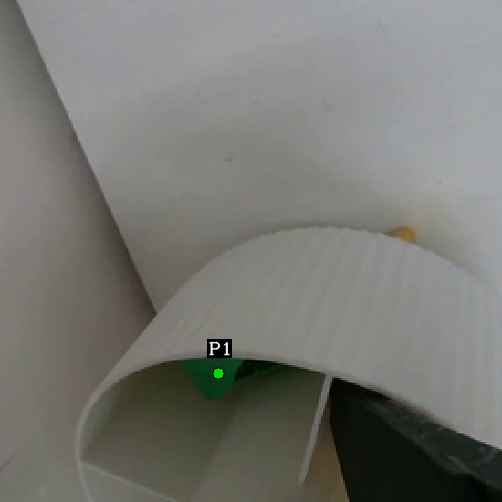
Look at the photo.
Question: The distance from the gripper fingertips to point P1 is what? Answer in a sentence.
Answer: The gap from the gripper tips to point P1 is around 3.9 centimetres.

